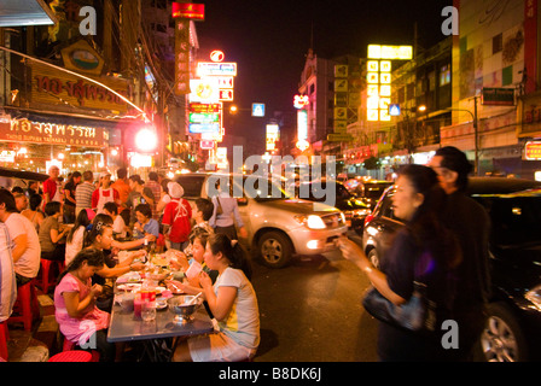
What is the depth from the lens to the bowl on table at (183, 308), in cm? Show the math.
Opposite edges: (167, 303), (202, 303)
True size across the view: about 30.0 cm
Size in pixels = 202 - 167 = 35 px
Focal length: about 370 px
Depth = focal length * true size / size in pixels = 370 * 30.0 / 35 = 317.1 cm
